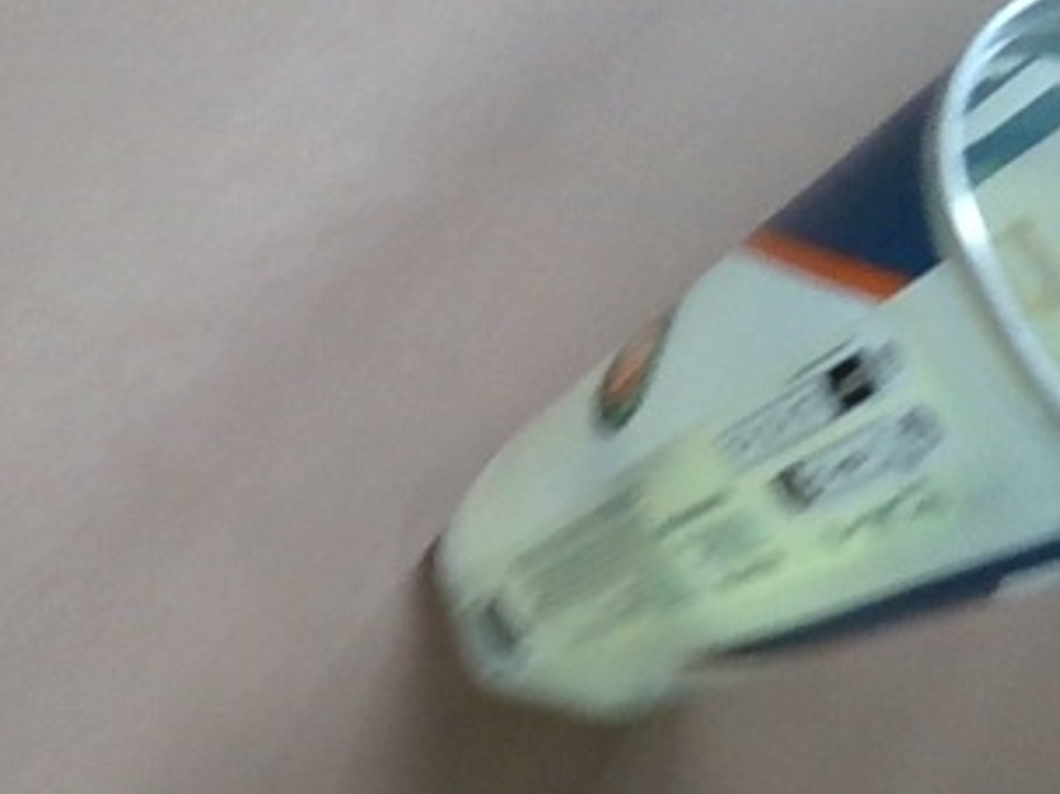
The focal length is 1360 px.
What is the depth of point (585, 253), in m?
0.389
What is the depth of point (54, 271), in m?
0.341
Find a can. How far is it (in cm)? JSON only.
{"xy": [918, 393], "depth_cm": 19.5}
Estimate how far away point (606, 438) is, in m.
0.275
